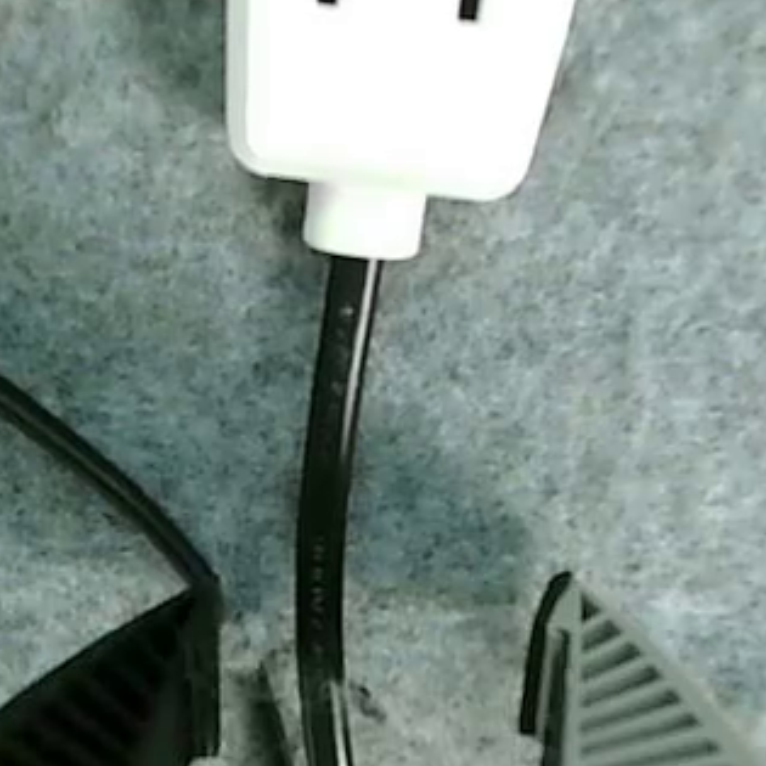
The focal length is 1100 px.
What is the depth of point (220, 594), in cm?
13.3
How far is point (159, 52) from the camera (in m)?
0.116
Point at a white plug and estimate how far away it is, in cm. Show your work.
Location: (397, 3)
Edges: (229, 65), (555, 65)
Size in the image = 555 - 229 = 326 px
Actual size: about 2.8 cm
Distance = focal length * actual size / size in the image = 1100 * 2.8 / 326 = 9.4 cm
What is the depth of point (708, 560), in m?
0.127
